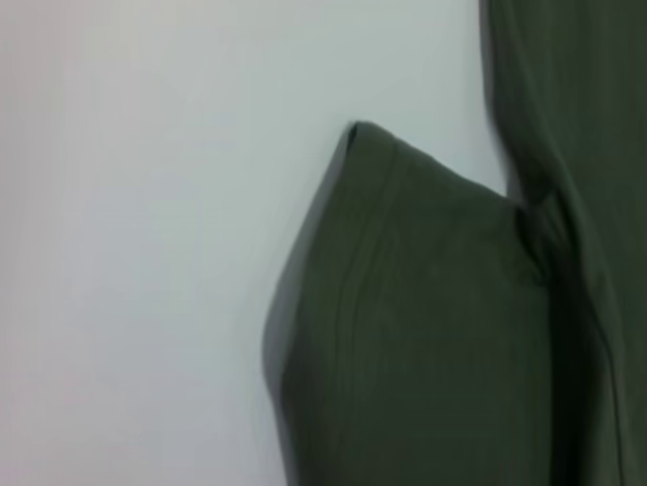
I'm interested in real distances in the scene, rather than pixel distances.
Pixel (x=471, y=31) from pixel (x=555, y=372), distance?
Answer: about 11.9 cm
Of pixel (x=594, y=31) and pixel (x=99, y=117), which has the smaller depth?
Answer: pixel (x=99, y=117)
Tell me which of pixel (x=396, y=330) and pixel (x=471, y=31) sits nearer to the lens.
Answer: pixel (x=396, y=330)
For this image, determine the depth of pixel (x=231, y=91).
Answer: about 22.6 cm
What's the z-distance of pixel (x=488, y=413) from the camera?
Answer: about 23.5 cm
Pixel (x=488, y=413) is how far from pixel (x=231, y=91)?
Answer: about 11.6 cm
What's the camera's distance to pixel (x=555, y=372)?
Answer: about 25.5 cm
What is the Euclidean distance between pixel (x=99, y=117) and pixel (x=594, y=31)?
Answer: about 20.8 cm
